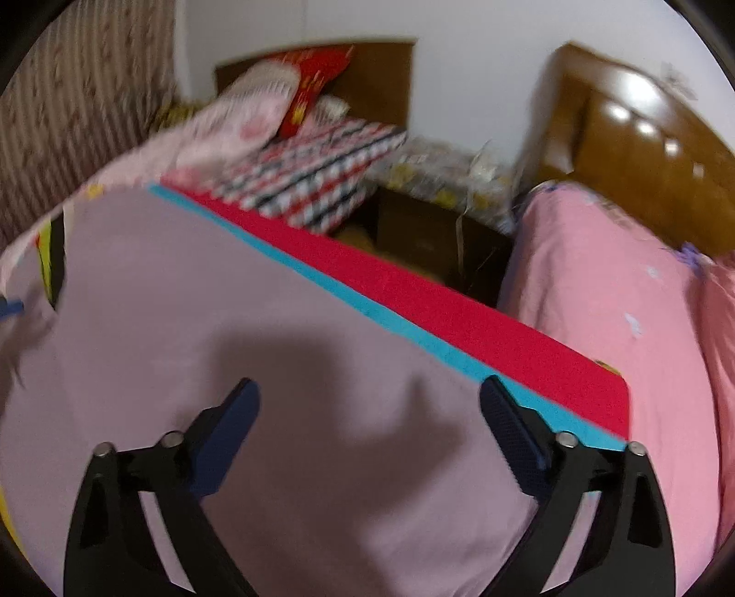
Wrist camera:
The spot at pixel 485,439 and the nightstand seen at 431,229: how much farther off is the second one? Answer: 84 cm
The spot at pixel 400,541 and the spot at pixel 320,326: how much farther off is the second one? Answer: 10 cm
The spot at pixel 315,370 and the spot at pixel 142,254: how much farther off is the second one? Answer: 7 cm
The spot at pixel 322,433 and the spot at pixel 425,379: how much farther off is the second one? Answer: 3 cm
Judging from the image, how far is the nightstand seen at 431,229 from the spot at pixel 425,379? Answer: 89 cm
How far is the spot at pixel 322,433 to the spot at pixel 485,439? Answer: 10 cm
